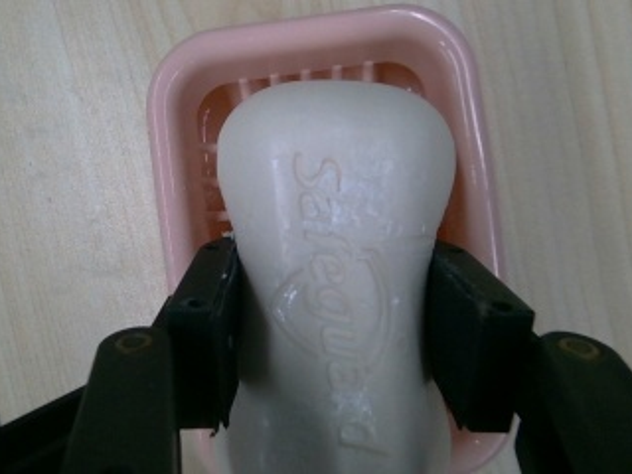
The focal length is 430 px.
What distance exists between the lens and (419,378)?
74 millimetres

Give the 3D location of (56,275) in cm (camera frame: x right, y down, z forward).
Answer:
(-8.7, 1.3, 13.7)

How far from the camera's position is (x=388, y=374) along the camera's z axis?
0.225ft

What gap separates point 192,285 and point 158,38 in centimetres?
10.5

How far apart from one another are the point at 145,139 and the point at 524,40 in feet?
0.424

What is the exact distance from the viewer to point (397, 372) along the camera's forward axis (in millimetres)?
70

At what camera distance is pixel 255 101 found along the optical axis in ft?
0.249

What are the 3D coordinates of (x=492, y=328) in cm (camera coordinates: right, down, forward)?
(2.6, 1.4, 6.5)

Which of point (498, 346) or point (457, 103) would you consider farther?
point (457, 103)

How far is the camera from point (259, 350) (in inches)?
2.84

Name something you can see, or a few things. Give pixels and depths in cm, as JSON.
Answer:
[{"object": "pink soap dish", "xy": [164, 127], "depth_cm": 10.7}]

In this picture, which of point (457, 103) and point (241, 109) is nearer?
point (241, 109)

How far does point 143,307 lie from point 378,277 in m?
0.099

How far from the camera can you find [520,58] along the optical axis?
0.477ft

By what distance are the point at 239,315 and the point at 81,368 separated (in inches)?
3.73

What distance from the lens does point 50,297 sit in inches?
5.41

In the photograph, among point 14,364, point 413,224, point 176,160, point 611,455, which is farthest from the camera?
point 14,364

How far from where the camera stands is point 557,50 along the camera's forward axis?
14.6 centimetres
